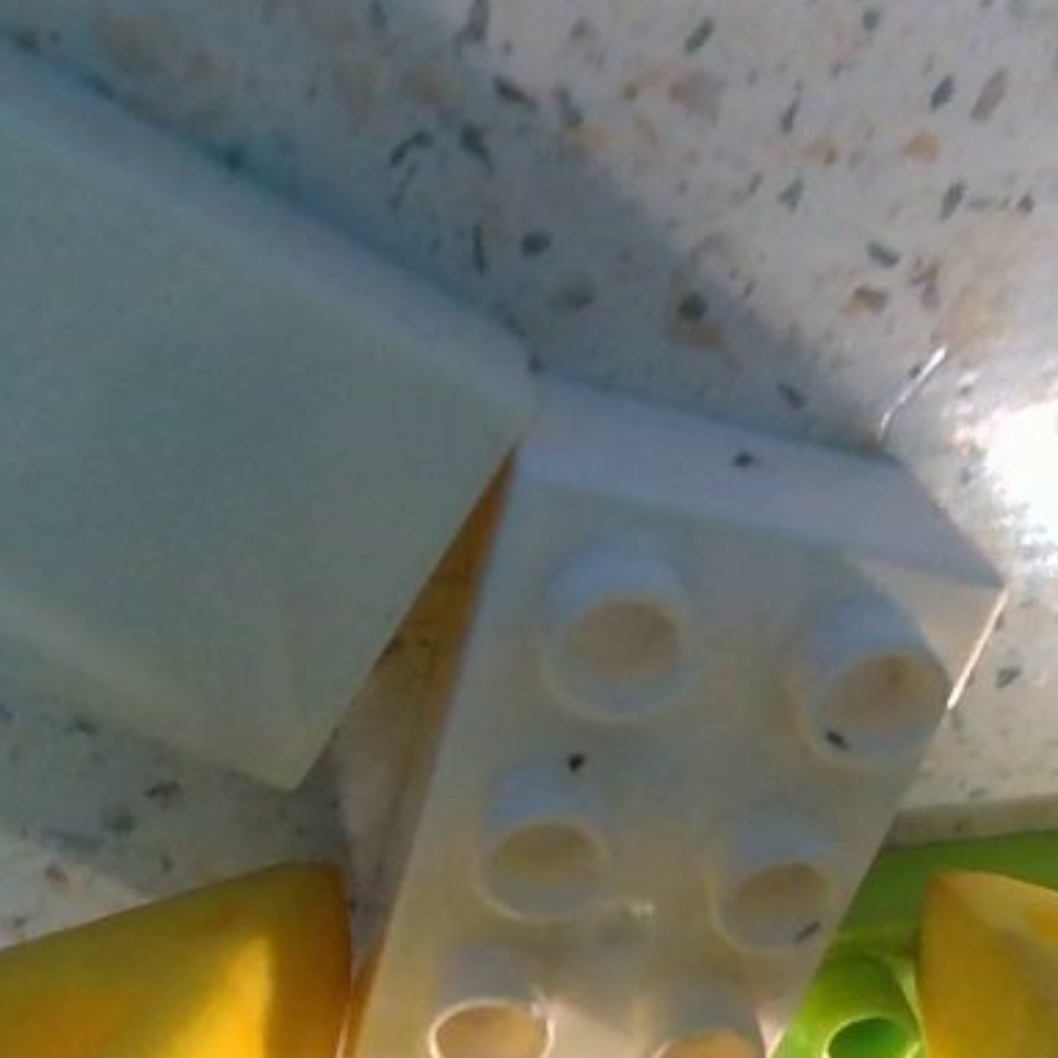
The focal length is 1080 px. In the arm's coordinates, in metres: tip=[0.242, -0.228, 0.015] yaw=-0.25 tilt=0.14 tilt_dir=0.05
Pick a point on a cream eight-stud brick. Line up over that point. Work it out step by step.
Cream eight-stud brick: at (675, 810)
Where the gripper would land: (630, 926)
Offset right in the image ≈ 0.001 m
Offset up in the image ≈ 0.023 m
Image right, in the arm's axes = (cos(yaw), sin(yaw)) = (cos(-0.25), sin(-0.25)) = (0.969, -0.247)
Image up, in the arm's axes = (-sin(yaw), cos(yaw)) = (0.247, 0.969)
Move = offset right × image right + offset up × image up = 0.001 × (0.969, -0.247) + 0.023 × (0.247, 0.969) = (0.007, 0.022) m
Goal = tip + move = (0.242, -0.228) + (0.007, 0.022) = (0.249, -0.206) m
Length of the move = √(0.007² + 0.022²) = 0.023 m
Lined up before the move (within 0.02 m)? 0.023 ≥ 0.02, so no
